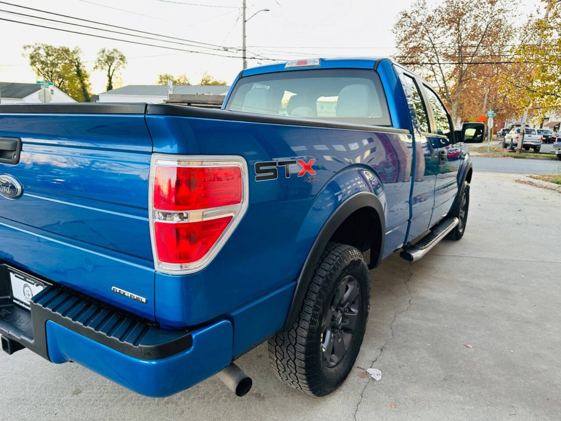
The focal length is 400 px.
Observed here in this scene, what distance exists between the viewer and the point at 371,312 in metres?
3.41

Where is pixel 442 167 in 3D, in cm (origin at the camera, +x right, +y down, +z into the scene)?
(160, -43, 391)

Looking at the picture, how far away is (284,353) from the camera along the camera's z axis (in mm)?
1996

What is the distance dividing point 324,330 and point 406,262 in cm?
293

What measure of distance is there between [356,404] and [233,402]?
2.30 feet

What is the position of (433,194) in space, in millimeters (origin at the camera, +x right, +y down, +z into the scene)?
(1467, -149, 3799)

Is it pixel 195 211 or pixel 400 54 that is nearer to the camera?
pixel 195 211

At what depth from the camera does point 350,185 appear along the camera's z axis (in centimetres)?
215

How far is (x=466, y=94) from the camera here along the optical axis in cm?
3381

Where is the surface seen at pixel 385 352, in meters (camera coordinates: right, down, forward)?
(0.74, 1.00, 2.79)

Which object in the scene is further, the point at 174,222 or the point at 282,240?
the point at 282,240

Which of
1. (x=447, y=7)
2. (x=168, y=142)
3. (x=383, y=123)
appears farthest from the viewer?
(x=447, y=7)

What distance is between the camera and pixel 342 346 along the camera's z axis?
235cm

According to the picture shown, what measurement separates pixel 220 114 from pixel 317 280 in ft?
3.29

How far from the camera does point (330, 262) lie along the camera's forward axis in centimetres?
206

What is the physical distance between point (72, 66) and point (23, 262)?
263ft

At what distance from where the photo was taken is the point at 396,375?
2529 millimetres

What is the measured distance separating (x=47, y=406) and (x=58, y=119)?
160 centimetres

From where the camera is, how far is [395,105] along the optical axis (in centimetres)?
309

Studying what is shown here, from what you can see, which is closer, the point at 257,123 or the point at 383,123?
the point at 257,123

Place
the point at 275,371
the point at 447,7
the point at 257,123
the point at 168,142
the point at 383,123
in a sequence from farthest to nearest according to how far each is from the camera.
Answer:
the point at 447,7, the point at 383,123, the point at 275,371, the point at 257,123, the point at 168,142

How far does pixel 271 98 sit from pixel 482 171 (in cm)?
1501

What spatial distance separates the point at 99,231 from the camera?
1.53 m
